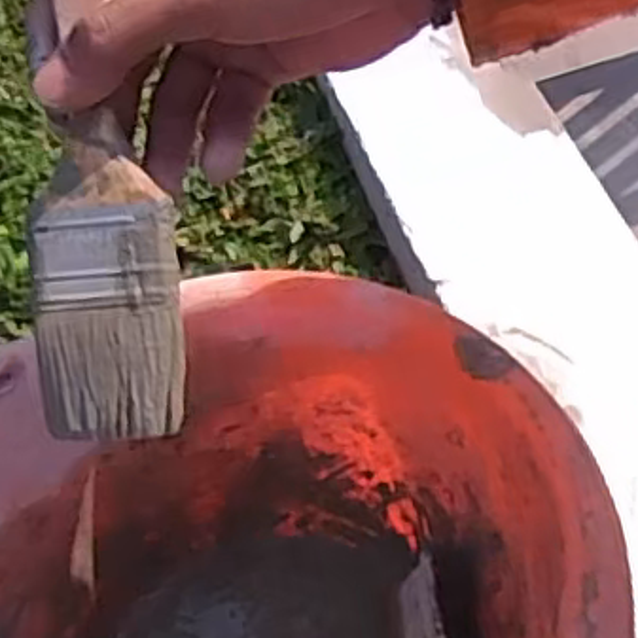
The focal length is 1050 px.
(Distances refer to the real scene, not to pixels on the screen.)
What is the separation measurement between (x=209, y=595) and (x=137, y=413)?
25.2cm

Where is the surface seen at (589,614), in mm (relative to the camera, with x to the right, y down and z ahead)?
(92, 100, 364)

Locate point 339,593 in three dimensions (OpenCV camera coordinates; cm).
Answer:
(1.1, 14.3, 55.5)

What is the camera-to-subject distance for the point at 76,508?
1.614ft

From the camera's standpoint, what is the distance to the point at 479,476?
0.456 metres

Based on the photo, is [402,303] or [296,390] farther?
[296,390]

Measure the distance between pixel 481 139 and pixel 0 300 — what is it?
1.065ft

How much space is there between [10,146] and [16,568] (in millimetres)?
362

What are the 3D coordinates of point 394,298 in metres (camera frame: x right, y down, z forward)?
(0.032, -0.009, 0.448)

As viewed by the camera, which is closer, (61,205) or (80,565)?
(61,205)

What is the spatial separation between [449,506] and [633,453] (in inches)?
4.66

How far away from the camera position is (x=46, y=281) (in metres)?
0.341

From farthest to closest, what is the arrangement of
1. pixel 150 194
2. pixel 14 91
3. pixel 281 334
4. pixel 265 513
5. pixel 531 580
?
pixel 14 91 > pixel 265 513 > pixel 281 334 > pixel 531 580 > pixel 150 194

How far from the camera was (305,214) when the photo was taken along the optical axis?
0.691 metres

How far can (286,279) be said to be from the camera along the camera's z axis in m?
0.454

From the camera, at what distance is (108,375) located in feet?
1.106

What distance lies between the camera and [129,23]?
1.033 feet

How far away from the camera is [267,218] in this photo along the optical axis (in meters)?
0.695

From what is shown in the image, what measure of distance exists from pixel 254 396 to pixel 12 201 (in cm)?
30.6

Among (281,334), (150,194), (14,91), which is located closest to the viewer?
(150,194)

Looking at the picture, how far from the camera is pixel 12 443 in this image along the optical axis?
0.437m

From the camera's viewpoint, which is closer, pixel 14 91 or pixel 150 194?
pixel 150 194

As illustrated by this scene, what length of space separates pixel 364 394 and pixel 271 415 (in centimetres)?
5.0
